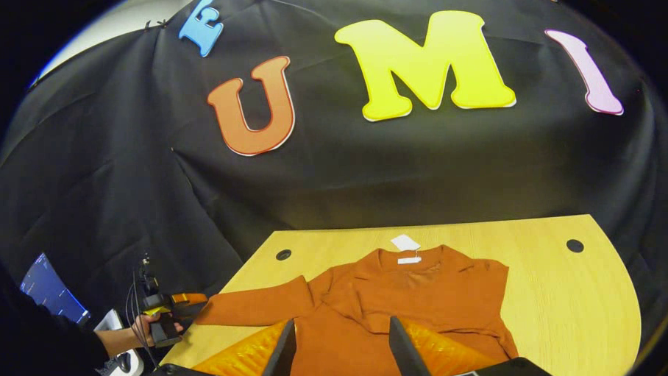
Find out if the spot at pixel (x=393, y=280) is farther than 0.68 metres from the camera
No
